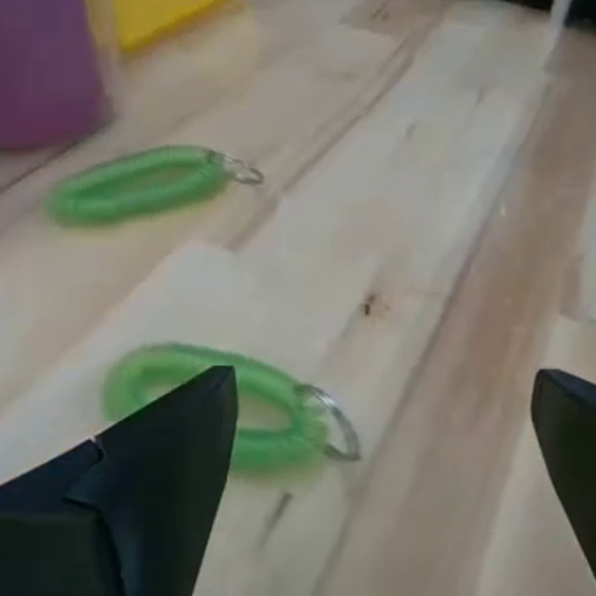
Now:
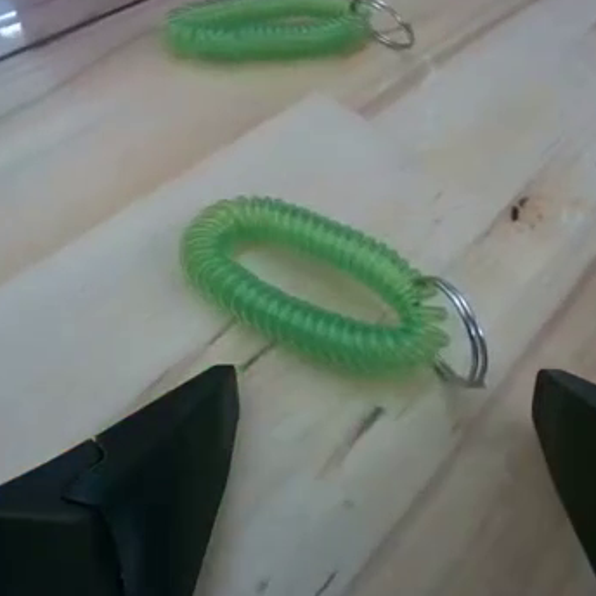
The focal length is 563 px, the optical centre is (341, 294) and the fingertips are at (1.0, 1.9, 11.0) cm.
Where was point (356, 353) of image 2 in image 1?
[264, 454]
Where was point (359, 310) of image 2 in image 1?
[258, 420]
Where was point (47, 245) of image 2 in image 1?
out of view
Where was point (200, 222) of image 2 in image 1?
[113, 373]
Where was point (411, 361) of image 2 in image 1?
[306, 450]
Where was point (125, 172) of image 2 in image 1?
[38, 339]
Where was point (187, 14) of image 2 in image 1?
[67, 186]
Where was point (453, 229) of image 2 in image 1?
[318, 334]
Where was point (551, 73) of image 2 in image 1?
[378, 183]
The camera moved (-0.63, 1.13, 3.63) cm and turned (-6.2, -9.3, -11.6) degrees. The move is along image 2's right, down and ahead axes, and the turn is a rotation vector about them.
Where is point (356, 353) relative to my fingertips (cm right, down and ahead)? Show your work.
Match in image 1: (264, 454)
Lens distortion: small
Without the rotation = (264, 454) rotated by (6.2, 9.3, 11.6) degrees = (333, 380)
Shift in y = 380 − 353 = 27 px
Pixels from centre = 380 − 294 = 86 px
Depth = (focal length × move down − pixels from centre × move ahead) ÷ shift = (563 × 1.13 − 86 × 3.63) ÷ 27 = (636.19 − 312.18) ÷ 27 = 324.01 ÷ 27 = 12.0 cm
Right of the camera = (x − centre x) × depth ÷ focal length = (356 − 341) × 12.0 ÷ 563 = 0.3 cm
Down from the camera = (y − centre y) × depth ÷ focal length = (353 − 294) × 12.0 ÷ 563 = 1.3 cm
From the fingertips = (right, down, depth) − fingertips = (0.3, 1.3, 12.0) − (1.0, 1.9, 11.0) = (-0.7, -0.6, 1.0) cm
Between the fingers? maybe
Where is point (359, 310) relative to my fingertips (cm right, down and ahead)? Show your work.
Match in image 1: (258, 420)
Lens distortion: small
Without the rotation = (258, 420) rotated by (6.2, 9.3, 11.6) degrees = (333, 347)
Shift in y = 347 − 310 = 37 px
Pixels from centre = 347 − 294 = 53 px
Depth = (focal length × move down − pixels from centre × move ahead) ÷ shift = (563 × 1.13 − 53 × 3.63) ÷ 37 = (636.19 − 192.39) ÷ 37 = 443.8 ÷ 37 = 12.0 cm
Right of the camera = (x − centre x) × depth ÷ focal length = (359 − 341) × 12.0 ÷ 563 = 0.4 cm
Down from the camera = (y − centre y) × depth ÷ focal length = (310 − 294) × 12.0 ÷ 563 = 0.3 cm
From the fingertips = (right, down, depth) − fingertips = (0.4, 0.3, 12.0) − (1.0, 1.9, 11.0) = (-0.6, -1.6, 1.0) cm
Between the fingers? no
